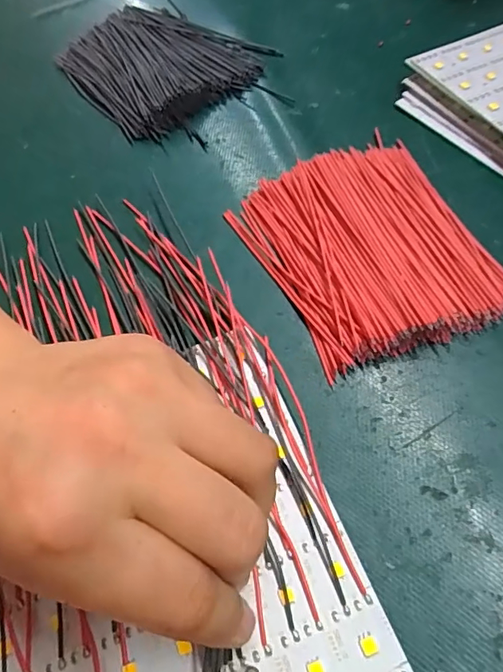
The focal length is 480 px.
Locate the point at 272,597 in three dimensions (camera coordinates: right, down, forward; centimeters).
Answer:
(0.8, 9.3, 17.3)

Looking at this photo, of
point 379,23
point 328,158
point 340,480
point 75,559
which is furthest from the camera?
point 379,23

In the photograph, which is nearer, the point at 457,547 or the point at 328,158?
the point at 457,547

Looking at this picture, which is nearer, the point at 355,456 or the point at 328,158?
the point at 355,456

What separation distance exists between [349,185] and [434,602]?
0.189 m

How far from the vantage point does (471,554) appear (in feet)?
0.572

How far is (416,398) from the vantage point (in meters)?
0.206

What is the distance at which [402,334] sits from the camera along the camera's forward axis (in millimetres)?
207

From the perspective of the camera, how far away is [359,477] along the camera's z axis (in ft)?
0.630

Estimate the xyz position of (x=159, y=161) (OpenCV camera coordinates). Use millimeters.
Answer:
(-59, -112, 309)

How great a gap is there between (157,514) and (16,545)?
0.032 meters

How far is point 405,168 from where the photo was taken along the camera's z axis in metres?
0.261

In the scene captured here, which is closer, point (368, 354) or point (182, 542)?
point (182, 542)

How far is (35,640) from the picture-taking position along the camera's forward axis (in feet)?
0.568

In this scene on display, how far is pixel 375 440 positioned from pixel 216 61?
281 mm

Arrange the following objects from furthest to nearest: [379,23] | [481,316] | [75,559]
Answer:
[379,23] → [481,316] → [75,559]

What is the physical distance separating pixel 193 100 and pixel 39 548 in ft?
0.937

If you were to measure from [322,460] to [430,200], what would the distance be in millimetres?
148

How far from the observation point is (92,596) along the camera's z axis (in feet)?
0.376

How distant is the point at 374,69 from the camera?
31.9cm

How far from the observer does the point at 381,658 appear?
0.527 ft

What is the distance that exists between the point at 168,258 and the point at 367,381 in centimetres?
11.8

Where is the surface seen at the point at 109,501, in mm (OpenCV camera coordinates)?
(-34, 39, 115)
